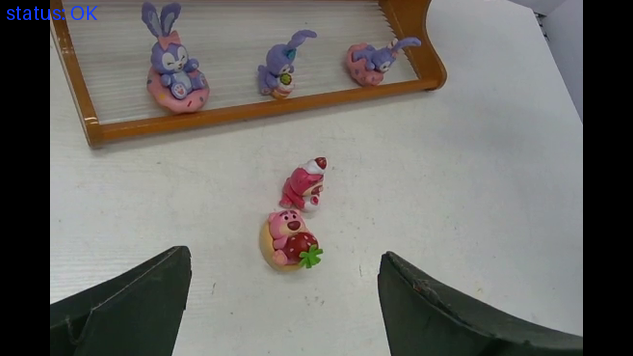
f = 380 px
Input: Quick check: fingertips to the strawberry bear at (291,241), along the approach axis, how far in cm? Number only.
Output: 12.5
